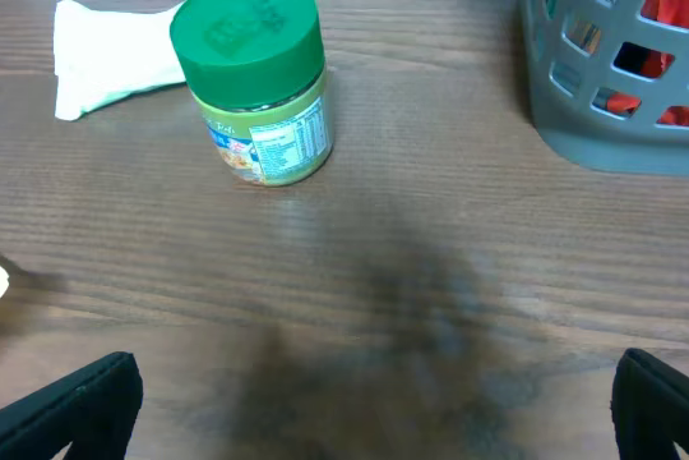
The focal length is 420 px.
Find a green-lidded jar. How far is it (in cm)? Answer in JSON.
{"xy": [248, 42], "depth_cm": 17.5}
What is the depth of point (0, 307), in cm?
20.9
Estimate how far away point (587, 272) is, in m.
0.197
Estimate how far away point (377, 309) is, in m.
0.195
